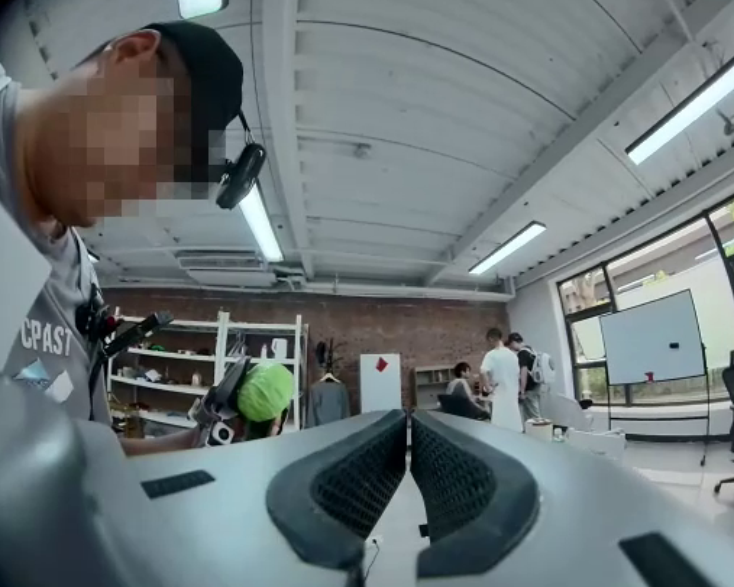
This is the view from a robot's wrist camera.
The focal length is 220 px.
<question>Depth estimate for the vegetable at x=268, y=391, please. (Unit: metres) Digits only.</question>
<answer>0.28</answer>
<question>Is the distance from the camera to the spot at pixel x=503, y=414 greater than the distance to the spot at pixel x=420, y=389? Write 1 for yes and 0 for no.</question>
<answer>0</answer>
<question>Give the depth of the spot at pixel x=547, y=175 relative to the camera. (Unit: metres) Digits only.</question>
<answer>1.24</answer>
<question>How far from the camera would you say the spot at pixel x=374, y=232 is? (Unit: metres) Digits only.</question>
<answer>2.56</answer>
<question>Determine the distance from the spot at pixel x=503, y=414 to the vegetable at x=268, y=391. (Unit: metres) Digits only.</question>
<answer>1.03</answer>
